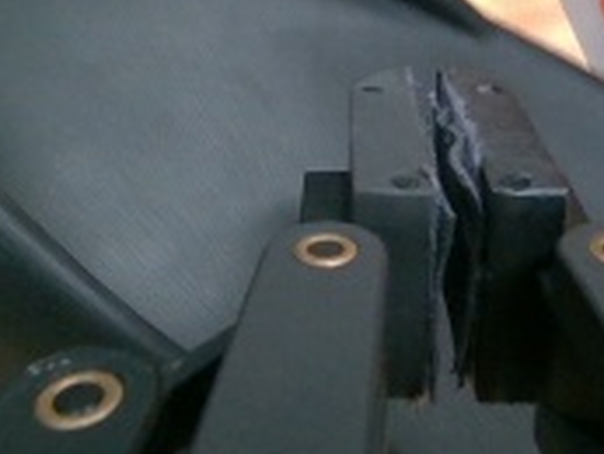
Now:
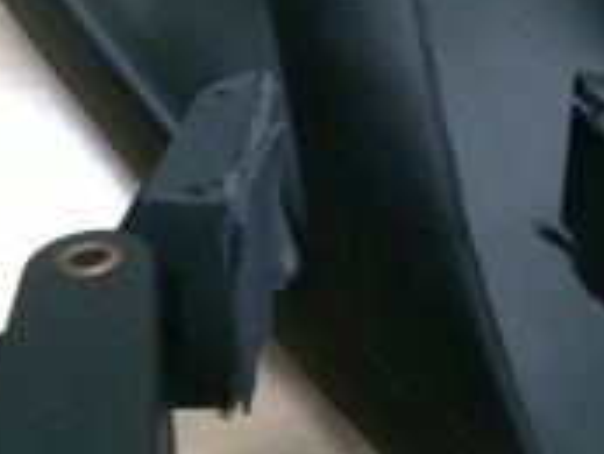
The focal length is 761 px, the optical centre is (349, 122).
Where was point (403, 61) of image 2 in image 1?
moved
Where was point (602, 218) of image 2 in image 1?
on the gripper
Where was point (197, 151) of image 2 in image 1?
on the gripper
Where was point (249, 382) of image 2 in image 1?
on the gripper
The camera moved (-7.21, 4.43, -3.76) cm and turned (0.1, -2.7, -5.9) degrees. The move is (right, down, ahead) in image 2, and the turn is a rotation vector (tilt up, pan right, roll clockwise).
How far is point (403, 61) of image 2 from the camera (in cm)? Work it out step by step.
Same point in image 1: it moved, so can't triangulate
Depth: about 9.3 cm
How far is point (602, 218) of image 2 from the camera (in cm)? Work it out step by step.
Same point in image 1: it moves with the camera, so can't triangulate
Depth: about 9.7 cm
